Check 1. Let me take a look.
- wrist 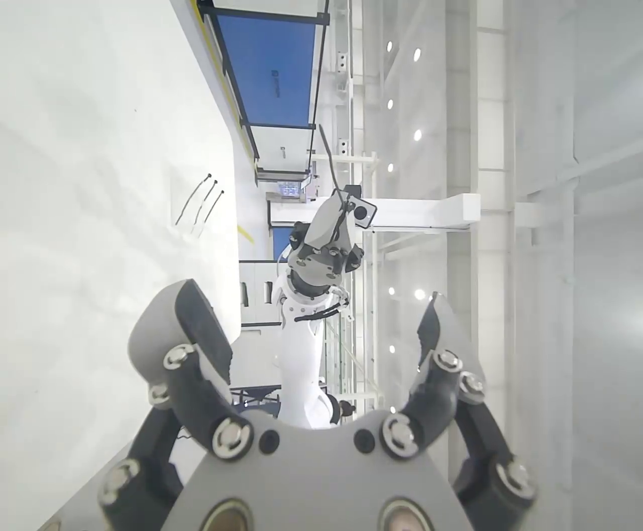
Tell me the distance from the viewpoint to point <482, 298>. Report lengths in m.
2.7
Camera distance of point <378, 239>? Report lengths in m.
5.3
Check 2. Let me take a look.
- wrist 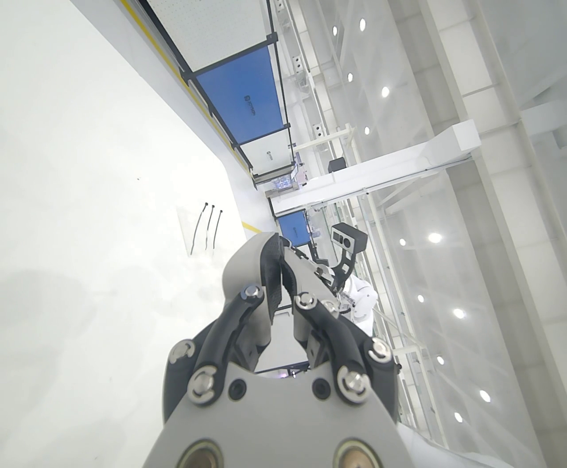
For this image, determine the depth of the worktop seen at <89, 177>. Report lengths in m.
0.2
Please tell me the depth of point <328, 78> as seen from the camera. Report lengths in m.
4.8
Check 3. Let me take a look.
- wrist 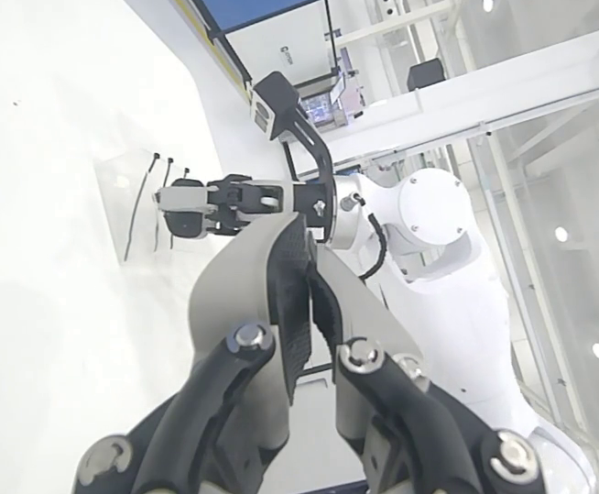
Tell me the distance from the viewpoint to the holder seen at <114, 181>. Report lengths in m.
0.4
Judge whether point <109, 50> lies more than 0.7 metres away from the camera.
No
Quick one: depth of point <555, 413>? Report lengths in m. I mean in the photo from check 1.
2.2
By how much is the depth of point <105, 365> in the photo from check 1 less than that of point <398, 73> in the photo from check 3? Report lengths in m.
4.8
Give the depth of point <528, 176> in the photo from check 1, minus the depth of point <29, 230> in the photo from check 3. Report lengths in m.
2.2
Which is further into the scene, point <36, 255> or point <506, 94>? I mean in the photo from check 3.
point <506, 94>
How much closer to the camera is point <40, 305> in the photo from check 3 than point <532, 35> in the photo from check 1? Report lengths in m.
2.0
